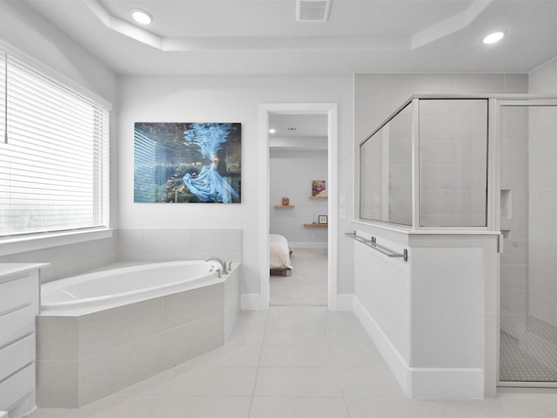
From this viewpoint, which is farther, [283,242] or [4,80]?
[283,242]

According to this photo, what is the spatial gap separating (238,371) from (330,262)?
1.48 meters

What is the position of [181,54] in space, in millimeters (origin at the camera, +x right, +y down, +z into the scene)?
(-876, -1406, 2613)

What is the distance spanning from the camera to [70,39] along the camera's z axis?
242cm

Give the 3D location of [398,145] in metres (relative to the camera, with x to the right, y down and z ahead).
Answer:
(0.86, -0.45, 2.00)

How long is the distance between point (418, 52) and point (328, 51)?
81 cm

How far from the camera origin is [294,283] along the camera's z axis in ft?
13.3

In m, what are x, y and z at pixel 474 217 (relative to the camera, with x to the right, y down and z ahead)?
(1.13, 0.05, 1.62)

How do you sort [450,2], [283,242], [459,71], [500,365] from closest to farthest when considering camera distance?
[500,365]
[450,2]
[459,71]
[283,242]

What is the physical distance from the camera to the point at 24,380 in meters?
1.51

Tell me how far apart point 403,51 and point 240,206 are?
2115 millimetres

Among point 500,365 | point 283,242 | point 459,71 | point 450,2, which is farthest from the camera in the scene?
point 283,242

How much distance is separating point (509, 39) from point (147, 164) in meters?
3.48

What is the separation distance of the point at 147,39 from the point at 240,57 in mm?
791

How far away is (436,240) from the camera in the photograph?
1619 millimetres

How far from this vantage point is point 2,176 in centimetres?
187

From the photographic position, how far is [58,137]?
7.69ft

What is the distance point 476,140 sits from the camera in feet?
5.49

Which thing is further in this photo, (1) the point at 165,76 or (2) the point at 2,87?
(1) the point at 165,76

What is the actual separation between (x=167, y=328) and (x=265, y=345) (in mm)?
771

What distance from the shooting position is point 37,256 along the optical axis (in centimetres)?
210

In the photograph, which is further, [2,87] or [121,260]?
[121,260]

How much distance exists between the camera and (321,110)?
117 inches
